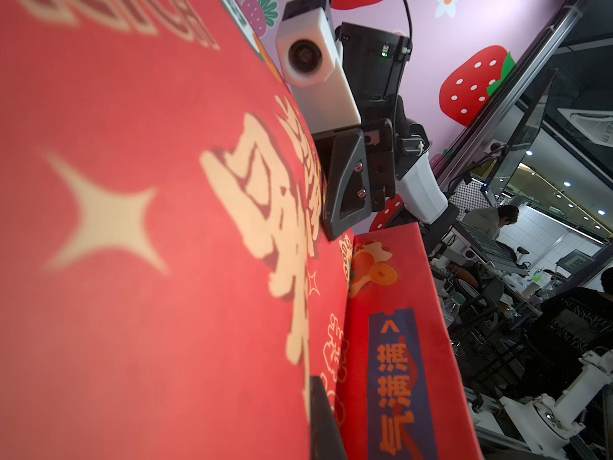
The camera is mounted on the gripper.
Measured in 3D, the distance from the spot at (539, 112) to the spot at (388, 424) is 67.3 cm.
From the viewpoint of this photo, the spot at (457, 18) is 53.7 cm away.
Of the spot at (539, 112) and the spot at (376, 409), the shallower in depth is the spot at (376, 409).
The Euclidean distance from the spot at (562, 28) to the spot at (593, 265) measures 247.4 cm.
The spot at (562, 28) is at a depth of 52.2 cm.
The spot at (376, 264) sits 16.9 cm from the camera.
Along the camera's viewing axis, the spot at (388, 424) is 9.4 cm out.
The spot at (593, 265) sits 203.5 cm from the camera.
